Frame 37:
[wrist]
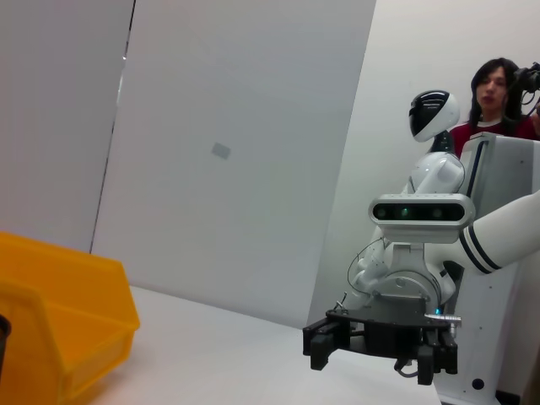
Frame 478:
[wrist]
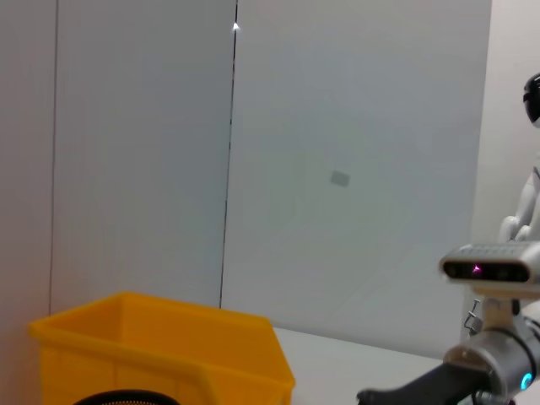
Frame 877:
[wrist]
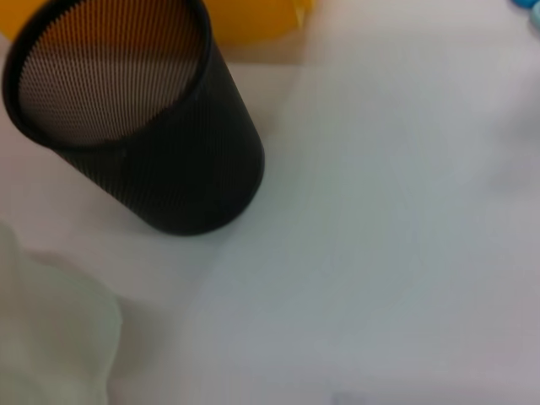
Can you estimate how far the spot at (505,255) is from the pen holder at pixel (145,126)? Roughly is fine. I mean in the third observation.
Approx. 17 centimetres.

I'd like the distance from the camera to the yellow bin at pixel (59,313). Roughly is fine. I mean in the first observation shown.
Approx. 56 centimetres.

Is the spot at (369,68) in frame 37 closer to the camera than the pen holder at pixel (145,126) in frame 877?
No.

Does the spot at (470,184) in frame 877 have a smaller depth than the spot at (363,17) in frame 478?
Yes.

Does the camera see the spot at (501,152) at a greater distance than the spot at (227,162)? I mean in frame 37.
Yes.

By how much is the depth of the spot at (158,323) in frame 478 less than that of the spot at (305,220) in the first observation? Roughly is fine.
29 centimetres.

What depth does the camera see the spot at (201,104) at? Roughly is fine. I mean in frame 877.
Approx. 19 centimetres.

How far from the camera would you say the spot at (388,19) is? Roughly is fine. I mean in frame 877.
Approx. 29 centimetres.

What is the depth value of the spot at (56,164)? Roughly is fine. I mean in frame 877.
Approx. 31 centimetres.

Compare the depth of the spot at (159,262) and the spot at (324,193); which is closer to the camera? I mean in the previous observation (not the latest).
The spot at (159,262).

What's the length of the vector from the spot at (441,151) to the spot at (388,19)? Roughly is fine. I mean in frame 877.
Approx. 9 centimetres.

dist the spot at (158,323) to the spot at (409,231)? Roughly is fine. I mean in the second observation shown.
Approx. 43 centimetres.

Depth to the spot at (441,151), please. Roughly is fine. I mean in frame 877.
Approx. 26 centimetres.

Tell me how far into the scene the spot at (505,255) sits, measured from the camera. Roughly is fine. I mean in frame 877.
Approx. 23 centimetres.

